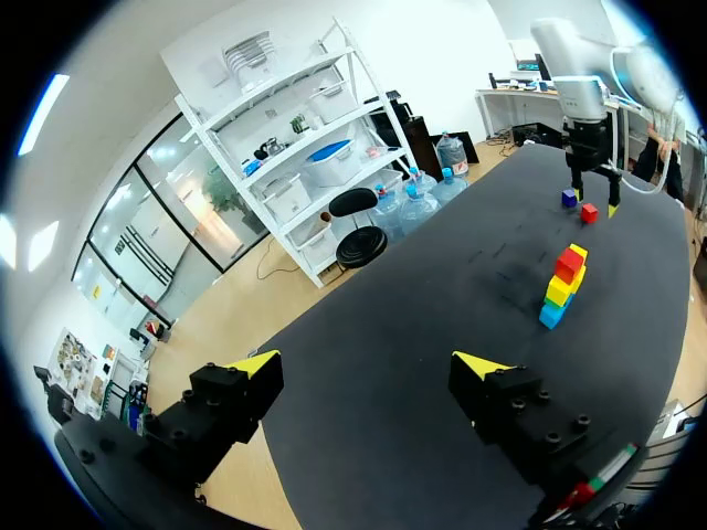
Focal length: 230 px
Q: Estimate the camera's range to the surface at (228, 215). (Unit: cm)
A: 273.0 cm.
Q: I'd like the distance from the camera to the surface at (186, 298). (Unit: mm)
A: 2903 mm.
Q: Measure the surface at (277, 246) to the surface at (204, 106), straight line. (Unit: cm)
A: 186.8 cm.
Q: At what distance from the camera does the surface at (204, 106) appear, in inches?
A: 42.7 in.
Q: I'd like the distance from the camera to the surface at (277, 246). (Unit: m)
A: 2.703 m.
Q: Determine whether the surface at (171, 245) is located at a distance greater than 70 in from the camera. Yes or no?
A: Yes.
